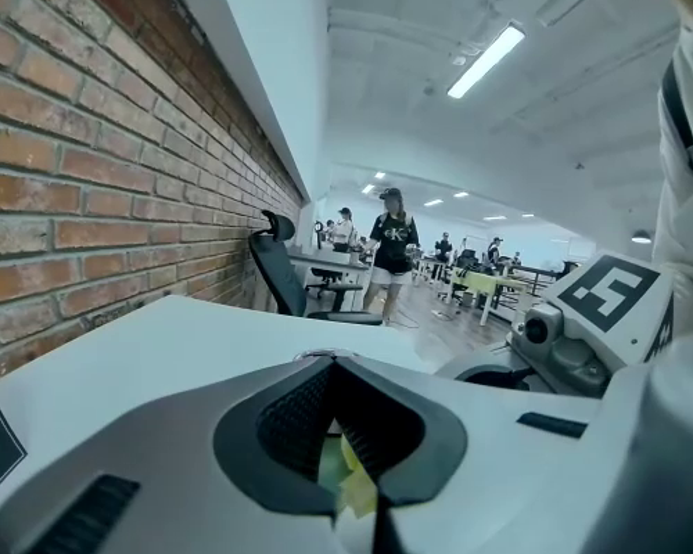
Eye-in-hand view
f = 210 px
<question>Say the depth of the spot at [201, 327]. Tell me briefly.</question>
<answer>From where the picture was taken, the spot at [201, 327] is about 14.4 inches away.</answer>
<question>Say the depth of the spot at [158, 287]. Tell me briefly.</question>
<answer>From where the picture was taken, the spot at [158, 287] is about 17.7 inches away.</answer>
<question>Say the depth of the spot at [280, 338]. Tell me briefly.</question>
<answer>From where the picture was taken, the spot at [280, 338] is about 16.2 inches away.</answer>
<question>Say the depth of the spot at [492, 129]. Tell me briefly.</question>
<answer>From where the picture was taken, the spot at [492, 129] is about 113.4 inches away.</answer>
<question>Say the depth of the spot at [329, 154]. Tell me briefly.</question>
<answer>From where the picture was taken, the spot at [329, 154] is about 114.2 inches away.</answer>
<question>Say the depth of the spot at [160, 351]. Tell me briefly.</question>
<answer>From where the picture was taken, the spot at [160, 351] is about 10.3 inches away.</answer>
